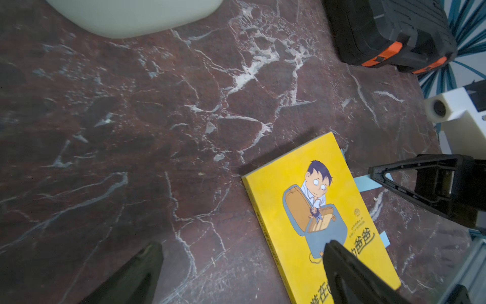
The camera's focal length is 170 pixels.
State whether the pale blue sticky note at (365, 184) appears left or right of the gripper. Right
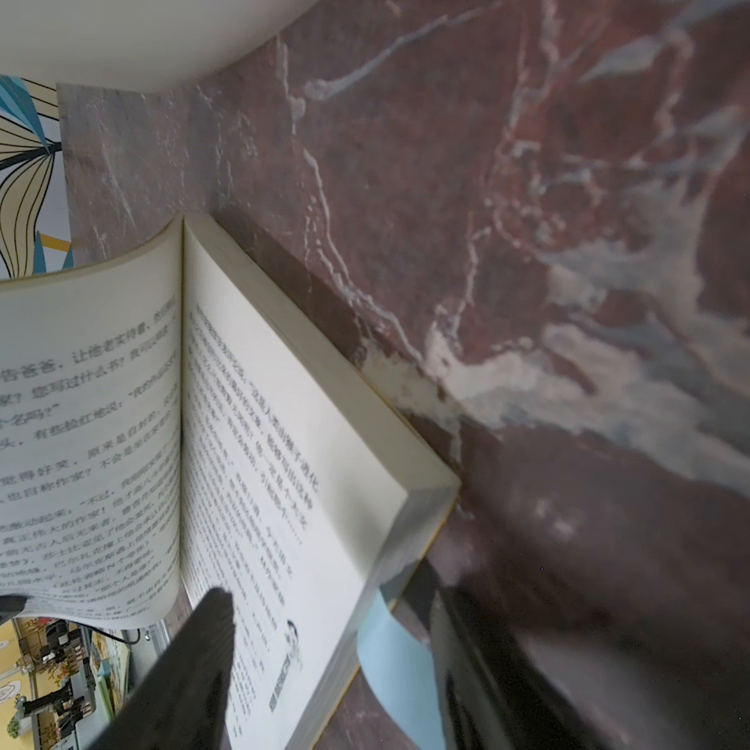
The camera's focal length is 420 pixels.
State whether the book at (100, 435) appears left or right of the gripper. Left
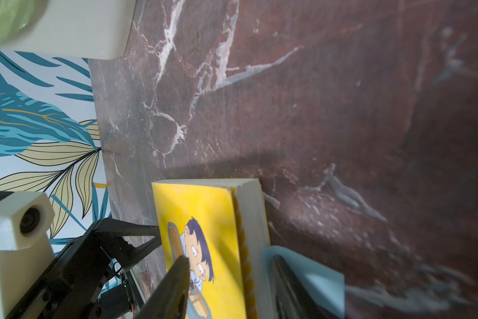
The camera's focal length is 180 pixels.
State whether the blue sticky note appears left or right of the gripper. Right
